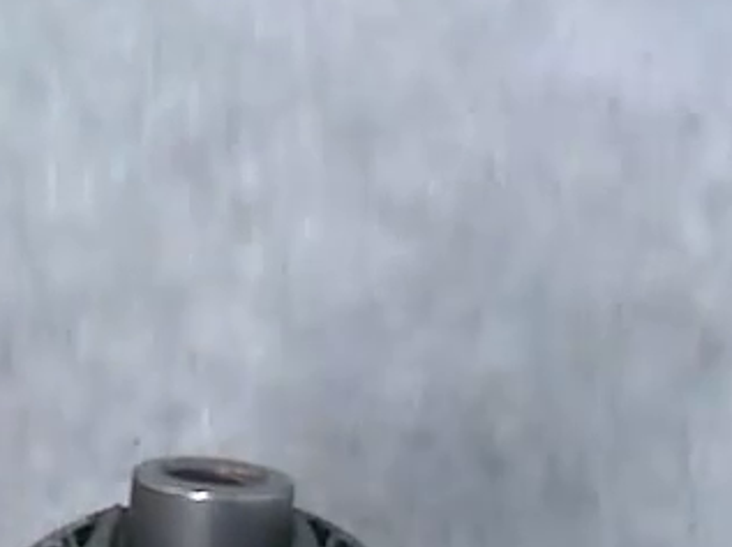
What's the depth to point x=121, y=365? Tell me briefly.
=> The camera is separated from point x=121, y=365 by 20.8 cm.
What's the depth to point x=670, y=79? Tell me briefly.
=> Along the camera's viewing axis, point x=670, y=79 is 27.9 cm out.
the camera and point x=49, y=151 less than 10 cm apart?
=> no
